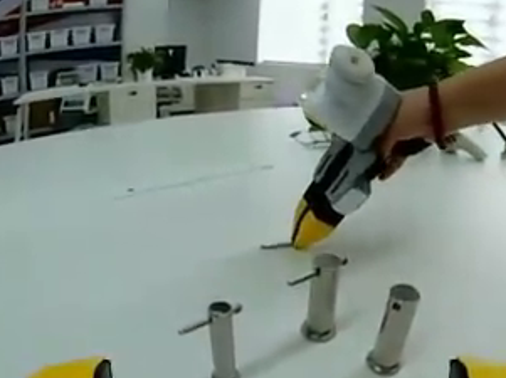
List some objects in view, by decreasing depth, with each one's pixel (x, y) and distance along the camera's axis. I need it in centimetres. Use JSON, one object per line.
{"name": "white storage bin", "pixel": [88, 71], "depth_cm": 427.9}
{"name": "white storage bin", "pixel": [81, 36], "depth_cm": 405.1}
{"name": "white desk", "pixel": [135, 101], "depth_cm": 274.2}
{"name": "green potted plant", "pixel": [426, 51], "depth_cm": 74.3}
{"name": "red bracelet", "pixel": [437, 130], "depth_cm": 27.8}
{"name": "metal cylinder", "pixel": [318, 325], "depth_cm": 24.7}
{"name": "metal cylinder", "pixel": [385, 357], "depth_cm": 21.4}

